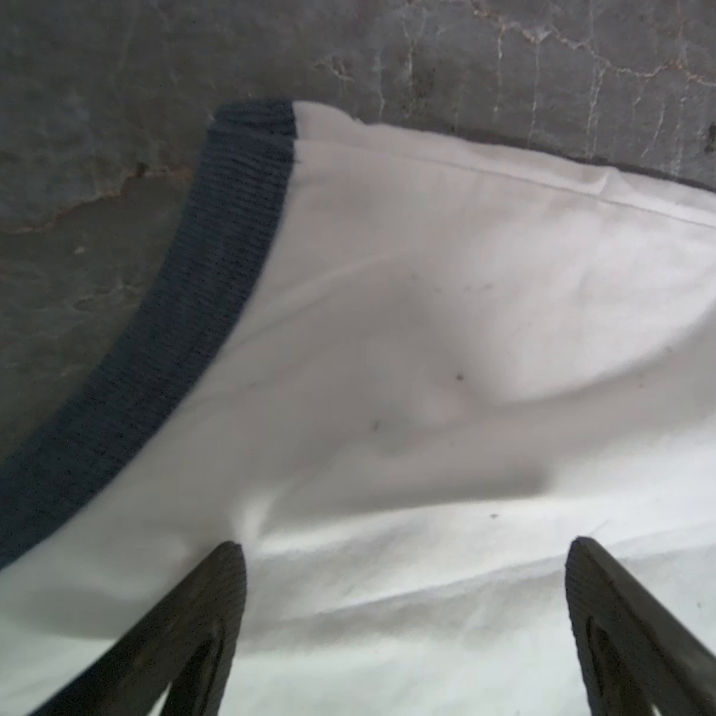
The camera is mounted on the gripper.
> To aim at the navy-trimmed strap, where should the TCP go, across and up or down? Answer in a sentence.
Jog 7.5cm to the left and 2.7cm up.
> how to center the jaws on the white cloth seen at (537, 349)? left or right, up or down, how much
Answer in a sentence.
That's 3.6cm to the right and 3.8cm up.
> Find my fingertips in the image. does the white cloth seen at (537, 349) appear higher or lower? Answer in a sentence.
In the image, the white cloth seen at (537, 349) appears higher than the fingertips.
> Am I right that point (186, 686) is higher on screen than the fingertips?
No.
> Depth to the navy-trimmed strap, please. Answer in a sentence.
The navy-trimmed strap sits about 8.5cm away.
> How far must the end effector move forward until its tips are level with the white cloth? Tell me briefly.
Looks like 3.6cm.
